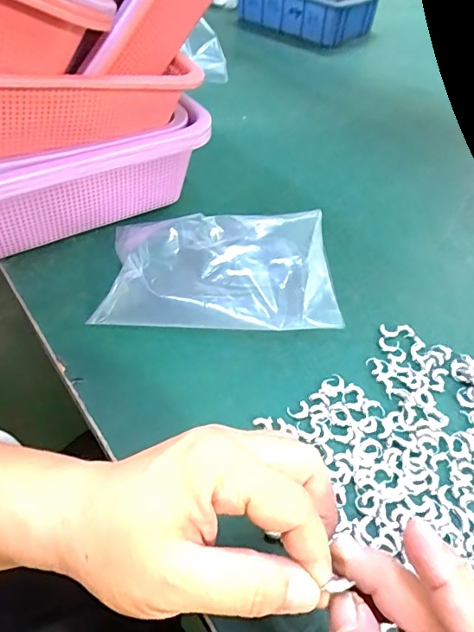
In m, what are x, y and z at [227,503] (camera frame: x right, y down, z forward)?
(-0.004, 0.070, 0.182)

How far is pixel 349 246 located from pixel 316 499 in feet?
1.00

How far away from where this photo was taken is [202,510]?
7.04 inches

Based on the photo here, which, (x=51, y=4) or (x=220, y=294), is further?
(x=220, y=294)

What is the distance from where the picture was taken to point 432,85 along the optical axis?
2.745ft

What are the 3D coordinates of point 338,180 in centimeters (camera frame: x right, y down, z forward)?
(11.5, -15.4, 54.1)

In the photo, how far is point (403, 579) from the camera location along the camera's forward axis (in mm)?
179

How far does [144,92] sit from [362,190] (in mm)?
267

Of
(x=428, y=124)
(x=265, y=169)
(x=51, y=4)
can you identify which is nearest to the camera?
(x=51, y=4)

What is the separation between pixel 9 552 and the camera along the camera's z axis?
0.19m

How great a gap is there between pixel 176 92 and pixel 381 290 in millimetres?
242

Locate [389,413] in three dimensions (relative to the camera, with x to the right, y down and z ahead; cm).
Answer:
(10.5, 6.7, 33.1)

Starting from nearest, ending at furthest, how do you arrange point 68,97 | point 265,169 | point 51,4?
point 51,4 → point 68,97 → point 265,169

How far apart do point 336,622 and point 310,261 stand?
26.4 cm

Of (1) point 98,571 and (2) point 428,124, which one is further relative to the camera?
(2) point 428,124

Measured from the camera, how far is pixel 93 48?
1.128 ft

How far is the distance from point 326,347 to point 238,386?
0.08 m

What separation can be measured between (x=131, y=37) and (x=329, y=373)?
11.36 inches

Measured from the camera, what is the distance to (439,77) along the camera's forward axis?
874 millimetres

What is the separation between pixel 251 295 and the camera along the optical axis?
37.8 centimetres

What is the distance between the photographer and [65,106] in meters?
0.35

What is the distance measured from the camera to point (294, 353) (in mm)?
367

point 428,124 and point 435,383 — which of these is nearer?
point 435,383
